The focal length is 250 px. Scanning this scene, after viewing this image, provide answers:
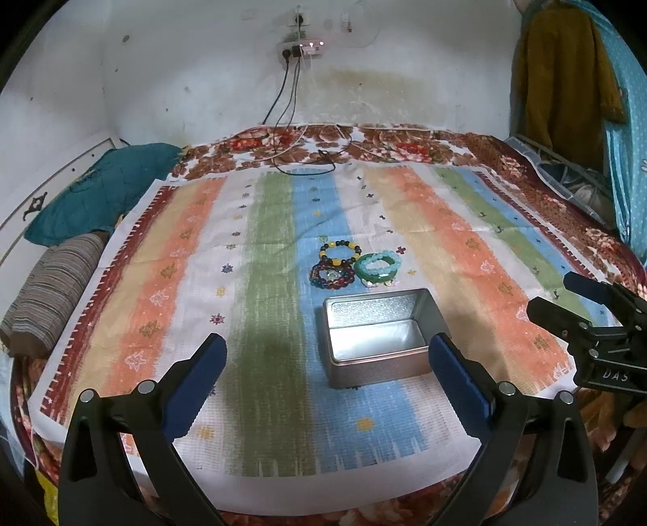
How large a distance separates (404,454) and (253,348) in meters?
0.23

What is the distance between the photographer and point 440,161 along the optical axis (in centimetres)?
86.5

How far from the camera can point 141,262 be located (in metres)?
0.44

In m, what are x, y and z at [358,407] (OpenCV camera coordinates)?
(0.036, 0.162, 0.254)

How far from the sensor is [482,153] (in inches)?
35.84

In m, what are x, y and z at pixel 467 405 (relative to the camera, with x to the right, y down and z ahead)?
(0.050, 0.049, 0.068)

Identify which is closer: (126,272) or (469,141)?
(126,272)

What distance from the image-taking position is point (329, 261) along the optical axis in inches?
17.60

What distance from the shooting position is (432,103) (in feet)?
3.01

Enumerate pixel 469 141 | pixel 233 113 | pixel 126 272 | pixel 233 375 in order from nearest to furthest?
pixel 233 375
pixel 126 272
pixel 233 113
pixel 469 141

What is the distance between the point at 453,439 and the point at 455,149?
1092 mm

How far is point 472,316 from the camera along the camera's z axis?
34.7 centimetres

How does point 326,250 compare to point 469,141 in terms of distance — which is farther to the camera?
point 469,141

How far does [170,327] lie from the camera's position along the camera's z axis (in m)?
0.33

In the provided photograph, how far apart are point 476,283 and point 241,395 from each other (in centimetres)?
42.6

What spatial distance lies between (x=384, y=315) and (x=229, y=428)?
0.820 feet

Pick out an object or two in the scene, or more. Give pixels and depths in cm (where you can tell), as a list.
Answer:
- teal pillow (101, 190)
- striped roll (53, 291)
- striped cloth (465, 243): 49.1 cm
- floral blanket (384, 146): 89.3 cm

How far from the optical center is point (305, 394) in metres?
0.27
